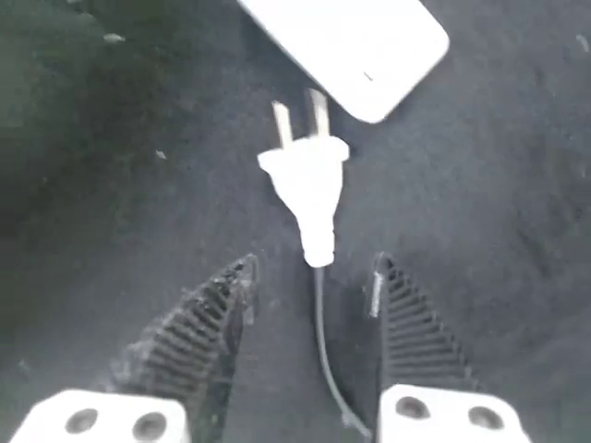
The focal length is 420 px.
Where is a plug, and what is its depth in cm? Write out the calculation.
Pixel: (309, 180)
Edge pixels: (278, 194), (343, 163)
Apparent size = √((343 − 278)² + (194 − 163)²) = 72 px
Physical size ≈ 2.2 cm
Depth = focal length × physical size ÷ apparent size = 420 × 2.2 ÷ 72 = 12.8 cm
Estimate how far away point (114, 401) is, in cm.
7.4
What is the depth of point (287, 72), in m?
0.123
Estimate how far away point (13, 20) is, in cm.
11.8
